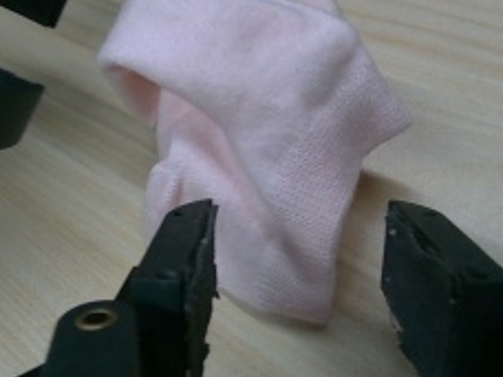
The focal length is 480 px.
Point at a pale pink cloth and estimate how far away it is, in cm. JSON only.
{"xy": [234, 60], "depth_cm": 11.1}
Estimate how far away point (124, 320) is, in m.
0.066
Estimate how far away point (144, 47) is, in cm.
11.7
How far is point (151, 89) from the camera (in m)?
0.135
